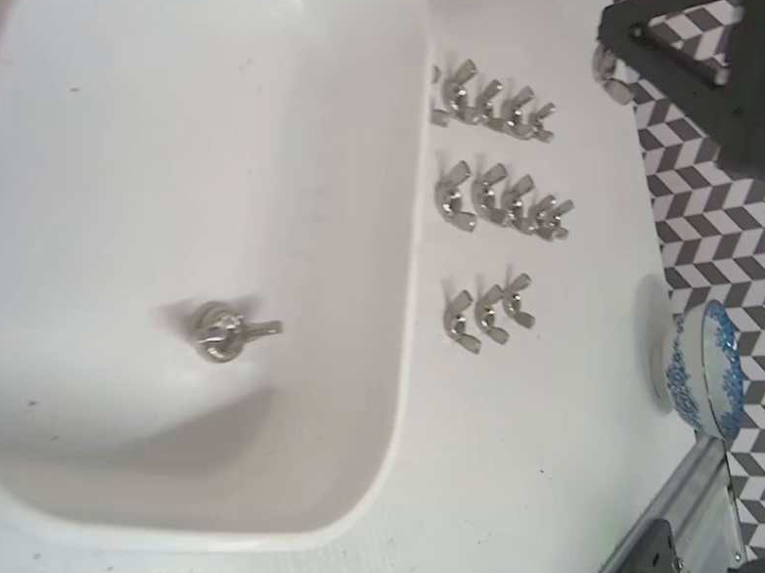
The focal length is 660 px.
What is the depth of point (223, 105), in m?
0.282
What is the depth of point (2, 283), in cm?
20.9
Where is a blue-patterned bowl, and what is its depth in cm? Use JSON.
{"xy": [702, 376], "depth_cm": 53.7}
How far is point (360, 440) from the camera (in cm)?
25.1
